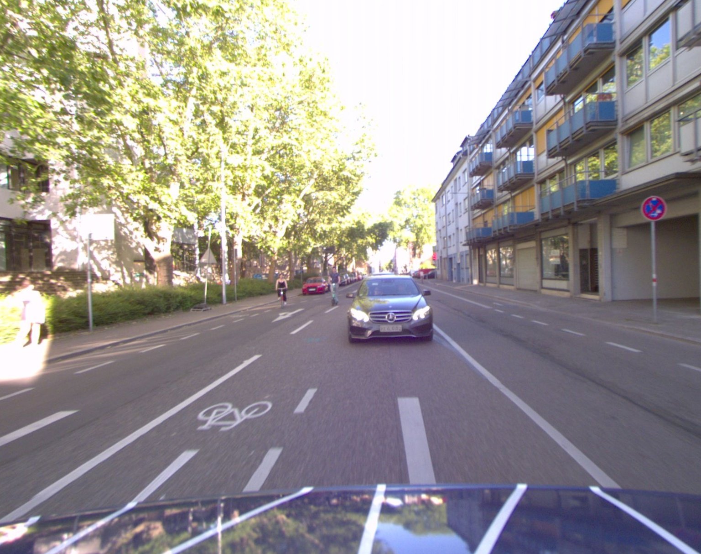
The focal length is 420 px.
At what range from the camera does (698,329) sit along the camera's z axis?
917 cm

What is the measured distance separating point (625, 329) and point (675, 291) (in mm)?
7279

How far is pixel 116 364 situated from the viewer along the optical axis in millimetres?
9189

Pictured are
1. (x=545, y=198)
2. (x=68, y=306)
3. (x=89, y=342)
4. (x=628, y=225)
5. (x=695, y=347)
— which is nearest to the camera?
(x=695, y=347)

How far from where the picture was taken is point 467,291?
2991 cm

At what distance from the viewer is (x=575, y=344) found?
8.57 m

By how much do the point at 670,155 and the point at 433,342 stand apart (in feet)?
31.2

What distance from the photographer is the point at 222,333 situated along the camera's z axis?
43.2 ft

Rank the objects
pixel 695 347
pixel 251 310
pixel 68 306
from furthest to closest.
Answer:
pixel 251 310 → pixel 68 306 → pixel 695 347

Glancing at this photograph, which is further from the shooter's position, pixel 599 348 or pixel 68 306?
pixel 68 306

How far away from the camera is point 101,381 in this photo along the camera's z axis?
7651 mm

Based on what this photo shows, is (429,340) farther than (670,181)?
No

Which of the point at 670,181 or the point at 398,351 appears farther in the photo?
the point at 670,181

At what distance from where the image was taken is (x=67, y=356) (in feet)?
33.1

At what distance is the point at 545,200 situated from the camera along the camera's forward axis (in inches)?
680

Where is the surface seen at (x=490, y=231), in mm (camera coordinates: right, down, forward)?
(10525, -3377, 29899)

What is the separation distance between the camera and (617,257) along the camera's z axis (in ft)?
49.8

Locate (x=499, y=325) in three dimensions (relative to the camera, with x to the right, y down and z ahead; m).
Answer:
(4.51, 1.44, 12.08)

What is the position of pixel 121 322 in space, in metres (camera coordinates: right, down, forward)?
(-7.73, 1.56, 14.92)

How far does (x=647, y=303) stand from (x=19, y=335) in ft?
62.2

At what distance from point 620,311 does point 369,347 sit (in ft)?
31.4

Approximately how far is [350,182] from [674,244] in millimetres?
26240

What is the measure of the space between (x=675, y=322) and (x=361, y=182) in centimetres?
2819
